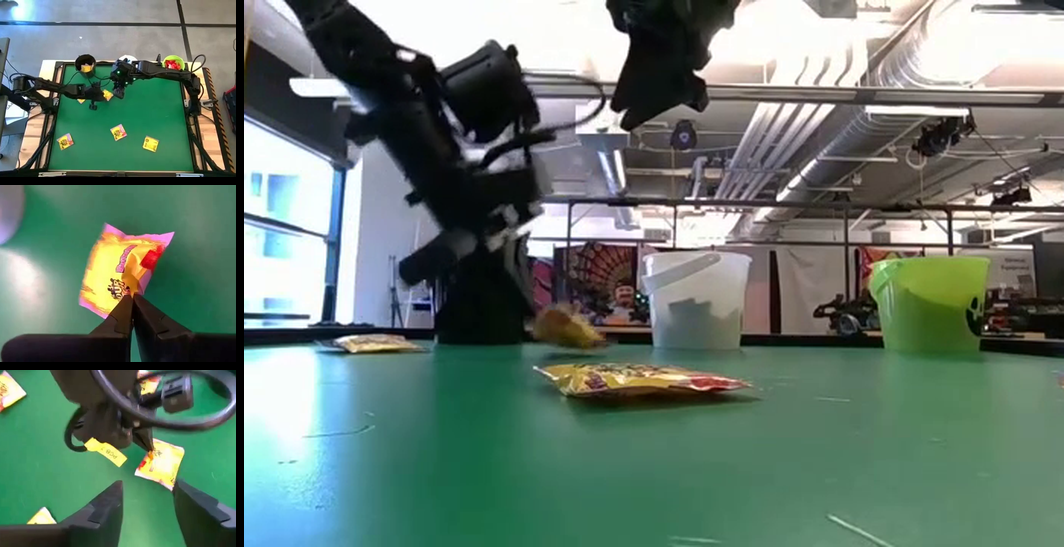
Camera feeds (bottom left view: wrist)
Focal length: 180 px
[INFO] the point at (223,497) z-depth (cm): 29.4
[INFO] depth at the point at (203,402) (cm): 34.2
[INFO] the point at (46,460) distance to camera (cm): 37.3
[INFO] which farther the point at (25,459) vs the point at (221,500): point at (25,459)
